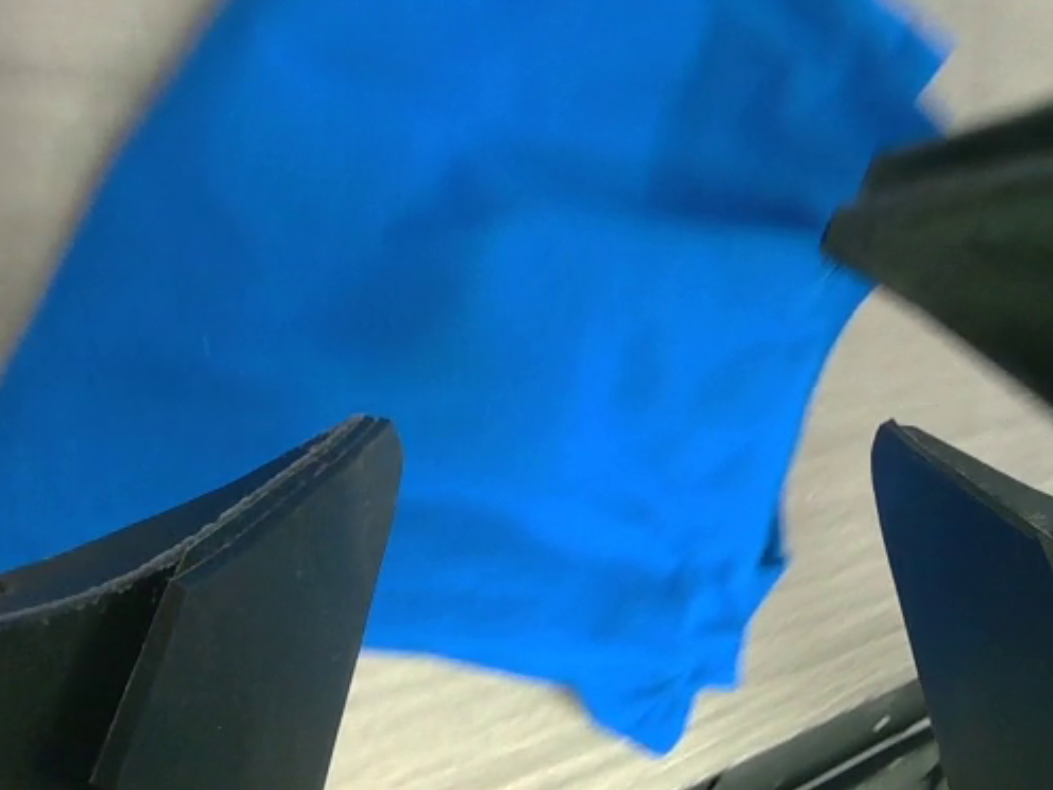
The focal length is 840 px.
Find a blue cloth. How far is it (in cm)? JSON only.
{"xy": [492, 172], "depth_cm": 21.2}
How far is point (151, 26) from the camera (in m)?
0.176
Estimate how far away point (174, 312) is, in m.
0.180
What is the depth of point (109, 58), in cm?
17.2
